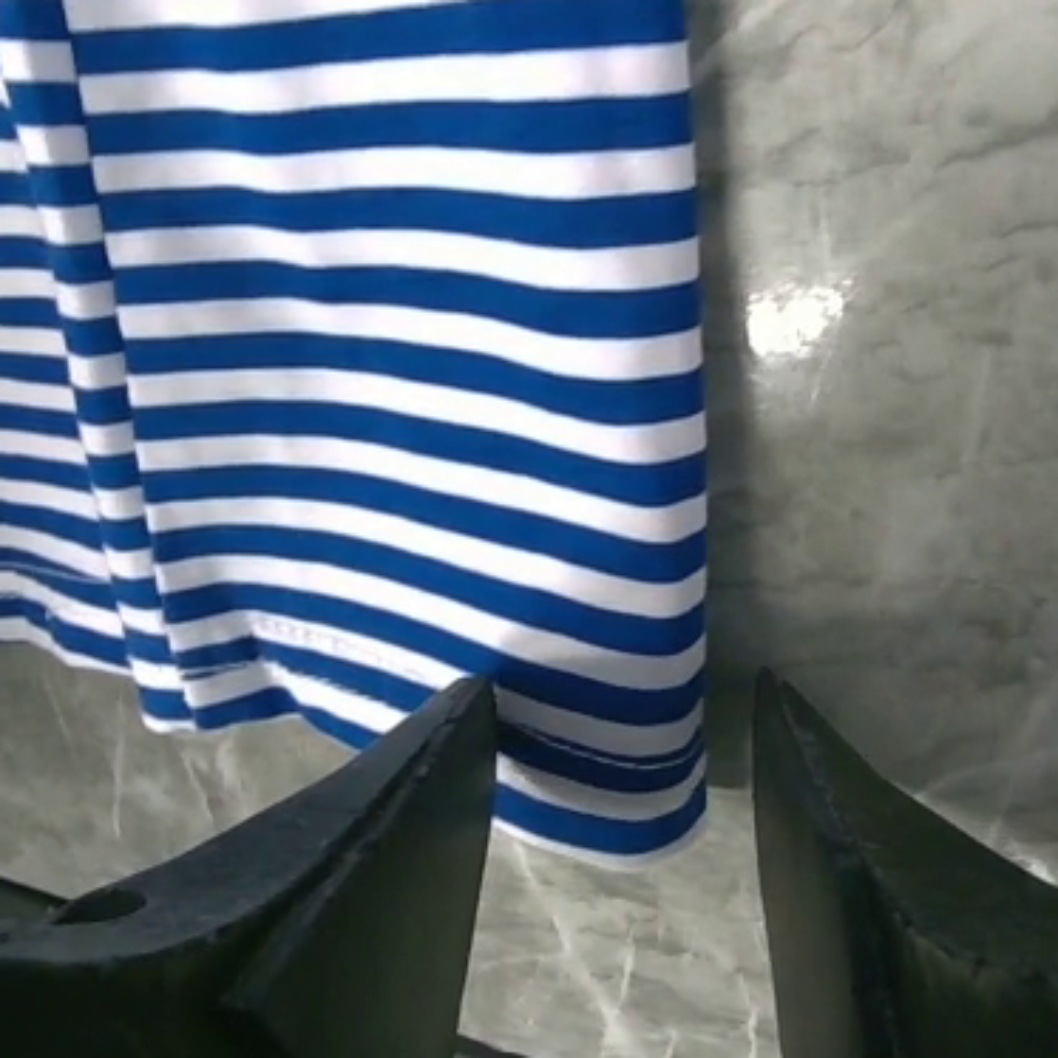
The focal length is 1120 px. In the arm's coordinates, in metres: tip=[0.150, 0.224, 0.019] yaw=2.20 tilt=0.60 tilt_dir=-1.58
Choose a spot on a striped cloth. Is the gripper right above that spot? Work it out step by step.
Striped cloth: pixel (219, 251)
Going straight down, the gripper lands at: (620, 708)
Gap right in the picture ≈ -0.059 m
Gap up in the picture ≈ 0.054 m
Picture right, in the arm's axes = (cos(yaw), sin(yaw)) = (cos(2.20), sin(2.20)) = (-0.589, 0.808)
Picture up, in the arm's axes = (-sin(yaw), cos(yaw)) = (-0.808, -0.589)
Move = gap right · picture right + gap up · picture up = -0.059 · (-0.589, 0.808) + 0.054 · (-0.808, -0.589) = (-0.009, -0.079) m
Goal = tip + move = (0.150, 0.224) + (-0.009, -0.079) = (0.141, 0.145) m
Length of the move = √((-0.009)² + (-0.079)²) = 0.080 m
Lined up (within 0.02 m)? 0.080 ≥ 0.02, so no
